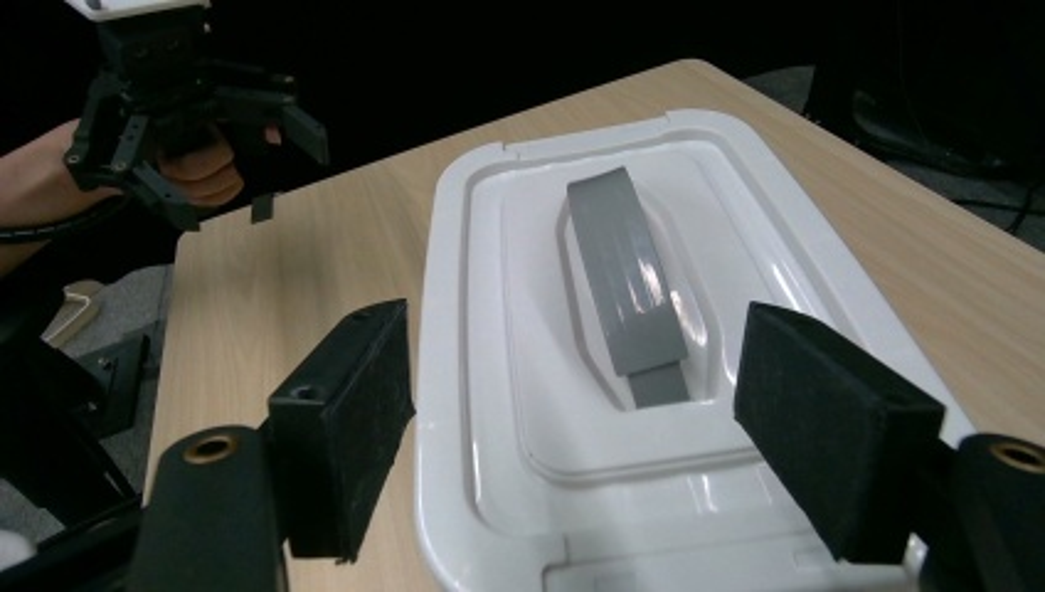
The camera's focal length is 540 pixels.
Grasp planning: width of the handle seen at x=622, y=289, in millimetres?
24 millimetres, roughly.
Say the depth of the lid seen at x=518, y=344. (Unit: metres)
About 0.201 metres from the camera.
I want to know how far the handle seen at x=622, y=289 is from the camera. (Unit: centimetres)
17.8 centimetres or so.
